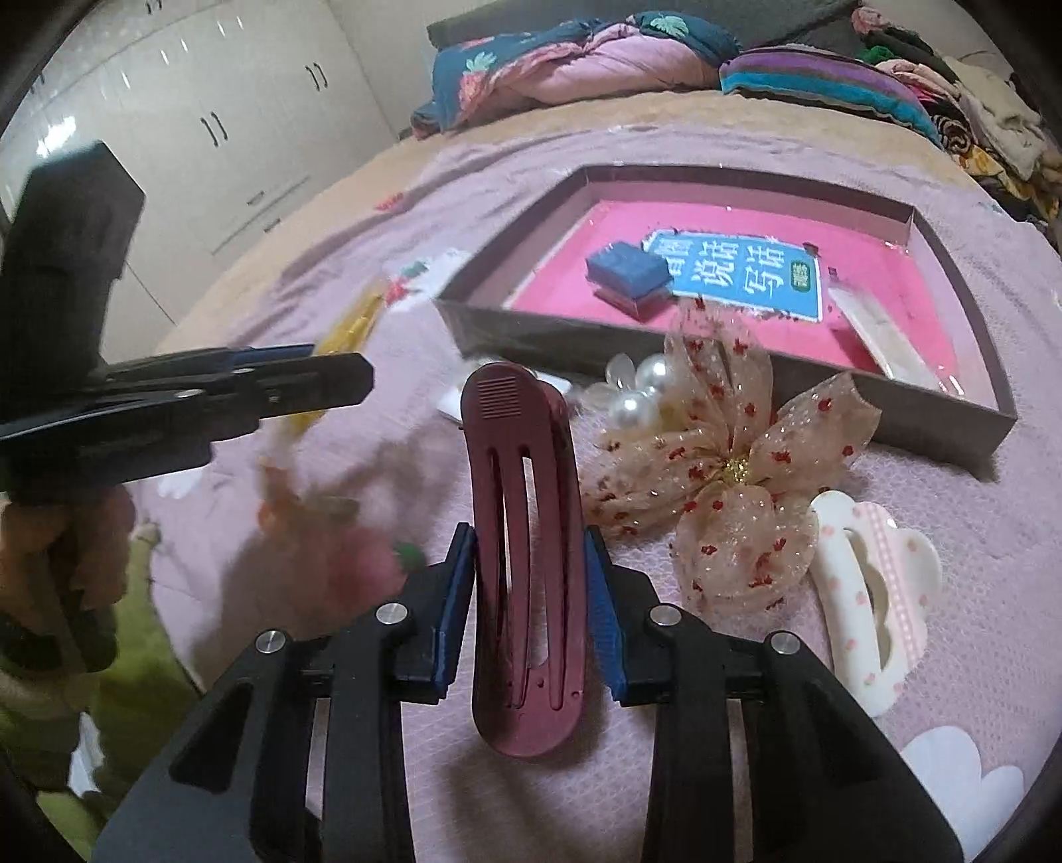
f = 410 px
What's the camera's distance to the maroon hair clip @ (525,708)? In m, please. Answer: 0.088 metres
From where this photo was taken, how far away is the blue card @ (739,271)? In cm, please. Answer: 21.5 centimetres
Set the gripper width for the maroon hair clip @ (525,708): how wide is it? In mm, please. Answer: 28 millimetres
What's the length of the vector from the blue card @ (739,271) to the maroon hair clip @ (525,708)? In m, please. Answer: 0.252 metres
